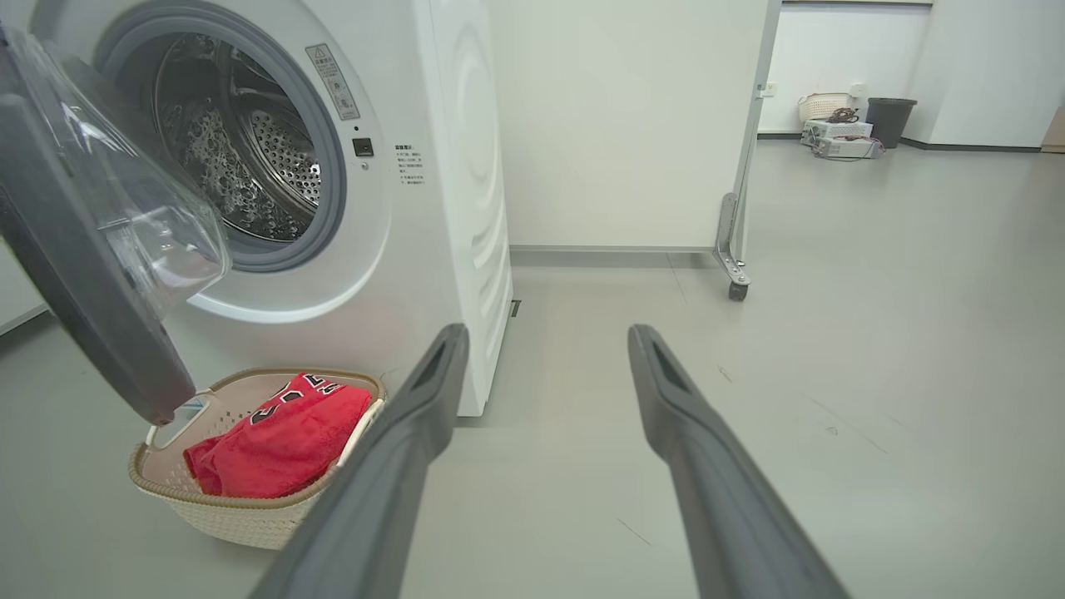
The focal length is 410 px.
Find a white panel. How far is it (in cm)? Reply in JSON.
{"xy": [623, 125], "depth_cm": 98.6}
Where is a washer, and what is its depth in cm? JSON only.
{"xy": [450, 165], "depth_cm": 50.2}
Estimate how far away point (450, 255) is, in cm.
53.5
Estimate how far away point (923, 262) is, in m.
1.040
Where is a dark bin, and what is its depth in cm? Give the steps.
Position in the image: (890, 121)
Edge pixels: (865, 119), (905, 125)
Size in pixels = sqrt((905 - 865)**2 + (125 - 119)**2) = 40 px
True size ~ 22.8 cm
Distance = focal length * true size / size in pixels = 410 * 22.8 / 40 = 233.7 cm
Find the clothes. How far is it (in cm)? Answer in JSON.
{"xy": [283, 442], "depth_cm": 50.3}
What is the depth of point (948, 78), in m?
2.180
